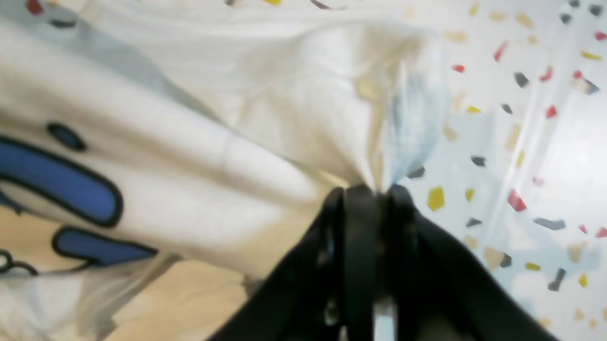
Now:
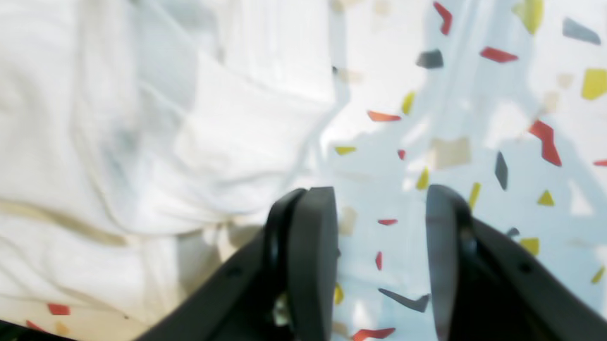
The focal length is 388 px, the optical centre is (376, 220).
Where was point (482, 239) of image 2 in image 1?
on the gripper
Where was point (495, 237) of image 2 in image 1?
on the gripper
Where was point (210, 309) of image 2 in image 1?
on the gripper
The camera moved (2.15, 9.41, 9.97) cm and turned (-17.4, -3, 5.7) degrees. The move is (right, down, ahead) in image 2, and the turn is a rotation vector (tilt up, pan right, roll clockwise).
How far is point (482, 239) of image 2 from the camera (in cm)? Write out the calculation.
In image 1: it moves with the camera, so can't triangulate
Estimated depth ≈ 9.0 cm
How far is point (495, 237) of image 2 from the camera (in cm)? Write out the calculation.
In image 1: it moves with the camera, so can't triangulate
Estimated depth ≈ 9.0 cm
